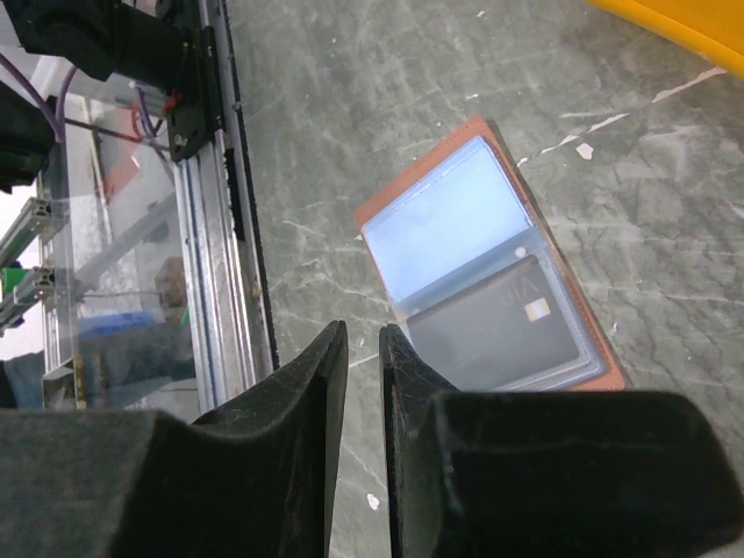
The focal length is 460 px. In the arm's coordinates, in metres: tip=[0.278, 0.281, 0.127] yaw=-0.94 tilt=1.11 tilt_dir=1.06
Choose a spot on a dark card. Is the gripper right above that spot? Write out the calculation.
Dark card: pixel (500, 331)
Where the gripper would land: (508, 320)
Offset right in the picture: about -0.004 m
Offset up in the picture: about -0.006 m
Picture right, in the arm's axes = (cos(yaw), sin(yaw)) = (cos(-0.94), sin(-0.94)) = (0.590, -0.808)
Picture up, in the arm's axes = (-sin(yaw), cos(yaw)) = (0.808, 0.590)
Move = offset right * picture right + offset up * picture up = -0.004 * (0.590, -0.808) + (-0.006) * (0.808, 0.590) = (-0.007, 0.000) m
New position = tip + move = (0.278, 0.281) + (-0.007, 0.000) = (0.271, 0.281) m
Distance to move = sqrt((-0.007)^2 + 0.000^2) = 0.007 m
Lined up (within 0.02 m)? 0.007 < 0.02, so yes
